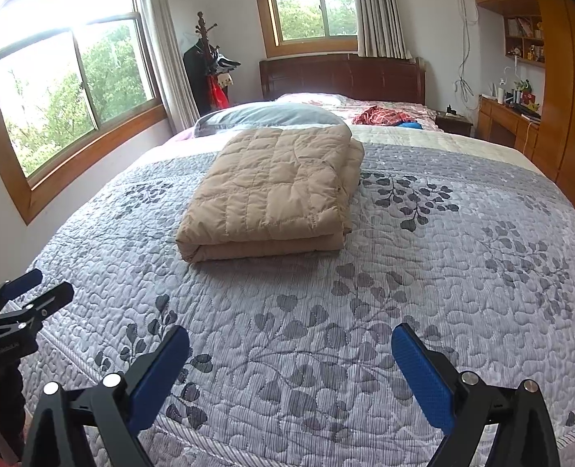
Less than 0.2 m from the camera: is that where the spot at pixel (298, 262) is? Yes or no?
No.
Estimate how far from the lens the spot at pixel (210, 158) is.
It's roughly 0.673 m from the lens.
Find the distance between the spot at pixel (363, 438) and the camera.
About 0.154 m.
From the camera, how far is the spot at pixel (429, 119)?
Depth: 1.866 m.
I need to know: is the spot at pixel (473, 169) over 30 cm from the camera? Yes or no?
Yes.
